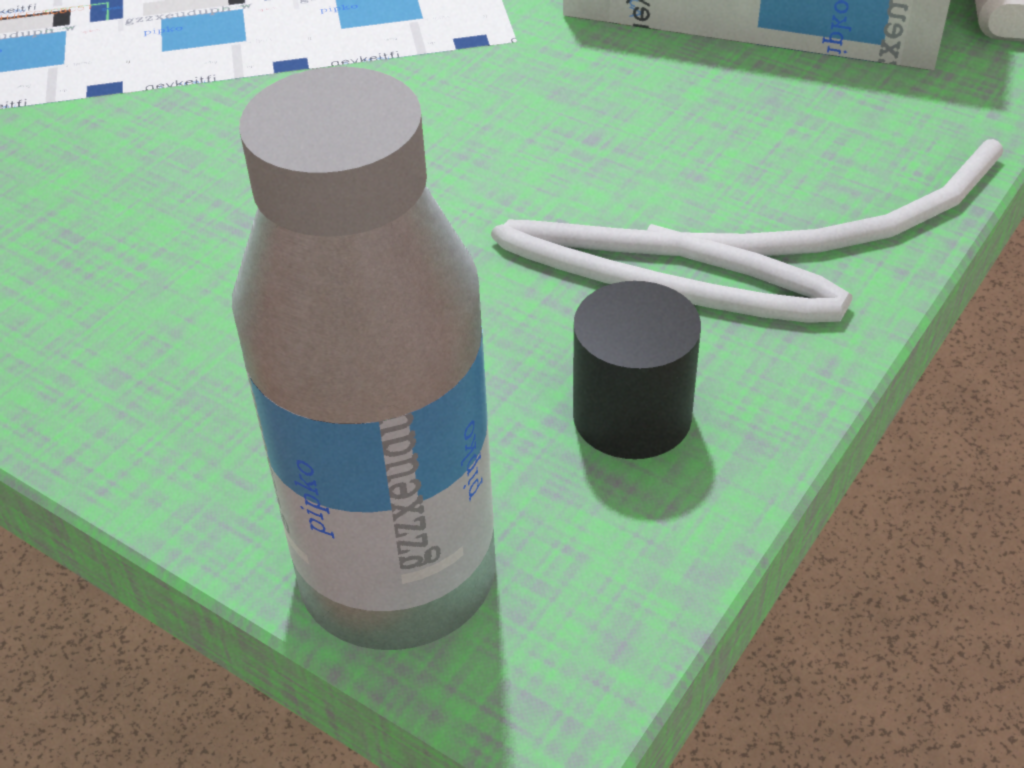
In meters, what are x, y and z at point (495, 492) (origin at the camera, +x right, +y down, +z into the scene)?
(-0.004, 0.026, 0.326)

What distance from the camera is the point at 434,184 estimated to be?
411 mm

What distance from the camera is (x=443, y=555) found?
278mm

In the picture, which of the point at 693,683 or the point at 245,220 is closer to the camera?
the point at 693,683

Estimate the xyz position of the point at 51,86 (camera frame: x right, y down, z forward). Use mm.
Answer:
(-154, -100, 453)

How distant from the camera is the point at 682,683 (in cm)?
28.9

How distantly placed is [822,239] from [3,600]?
917 millimetres

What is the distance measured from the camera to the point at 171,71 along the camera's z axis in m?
0.458

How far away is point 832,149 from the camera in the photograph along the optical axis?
41.8 centimetres

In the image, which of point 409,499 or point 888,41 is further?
point 888,41

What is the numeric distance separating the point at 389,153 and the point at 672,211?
0.641 feet

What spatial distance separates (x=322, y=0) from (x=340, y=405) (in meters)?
0.288

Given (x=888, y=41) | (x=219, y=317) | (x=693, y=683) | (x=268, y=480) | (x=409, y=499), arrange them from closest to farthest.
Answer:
1. (x=409, y=499)
2. (x=693, y=683)
3. (x=268, y=480)
4. (x=219, y=317)
5. (x=888, y=41)

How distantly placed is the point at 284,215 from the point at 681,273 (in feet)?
0.589

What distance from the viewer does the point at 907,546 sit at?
112.6cm

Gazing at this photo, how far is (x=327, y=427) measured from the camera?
0.244 metres

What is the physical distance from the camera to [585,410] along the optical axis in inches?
12.95

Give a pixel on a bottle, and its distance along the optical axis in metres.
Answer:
[365,360], 0.233 metres
